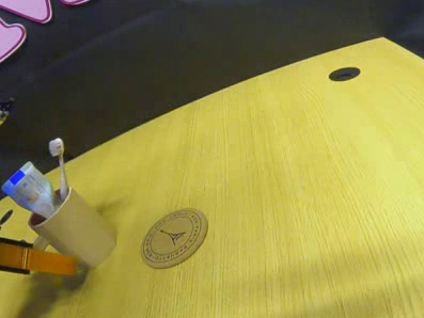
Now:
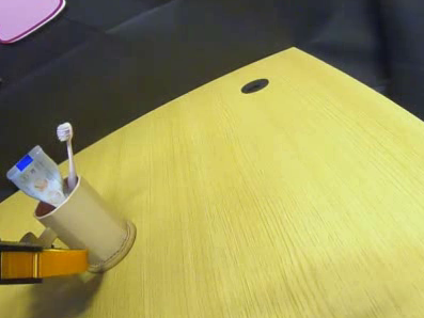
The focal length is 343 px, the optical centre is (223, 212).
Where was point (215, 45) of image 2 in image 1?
[300, 25]
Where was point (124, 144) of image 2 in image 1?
[192, 123]
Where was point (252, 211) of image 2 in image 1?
[345, 220]
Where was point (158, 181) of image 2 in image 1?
[231, 169]
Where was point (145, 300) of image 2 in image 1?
[208, 309]
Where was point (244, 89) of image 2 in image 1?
[331, 75]
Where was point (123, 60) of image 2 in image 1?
[199, 32]
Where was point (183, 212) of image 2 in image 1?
[260, 210]
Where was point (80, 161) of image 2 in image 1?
[141, 136]
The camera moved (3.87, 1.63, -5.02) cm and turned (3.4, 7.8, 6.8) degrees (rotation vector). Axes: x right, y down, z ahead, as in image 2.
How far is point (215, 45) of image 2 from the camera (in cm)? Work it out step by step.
In image 1: (300, 25)
Lens distortion: too large to triangulate
Depth ≈ 62.1 cm
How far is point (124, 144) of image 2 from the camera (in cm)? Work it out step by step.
In image 1: (192, 123)
Lens distortion: too large to triangulate
Depth ≈ 64.6 cm
